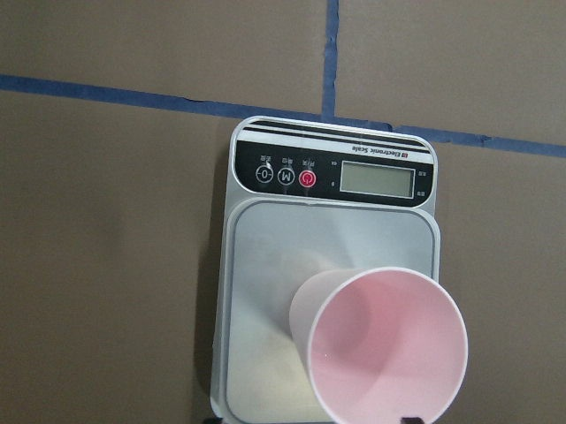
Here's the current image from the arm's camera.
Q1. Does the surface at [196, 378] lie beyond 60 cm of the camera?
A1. No

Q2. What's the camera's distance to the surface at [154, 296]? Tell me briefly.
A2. Close to 27.9 cm.

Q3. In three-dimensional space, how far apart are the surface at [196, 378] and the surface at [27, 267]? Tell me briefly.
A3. About 13.3 cm.

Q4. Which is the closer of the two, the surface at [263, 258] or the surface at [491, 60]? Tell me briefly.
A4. I'd say the surface at [263, 258].

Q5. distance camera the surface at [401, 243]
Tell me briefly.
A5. Roughly 27.3 cm from the viewpoint.

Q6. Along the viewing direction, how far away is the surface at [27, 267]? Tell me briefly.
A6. Roughly 26.5 cm.

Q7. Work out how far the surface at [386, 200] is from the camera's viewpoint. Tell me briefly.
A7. Around 28.8 cm.

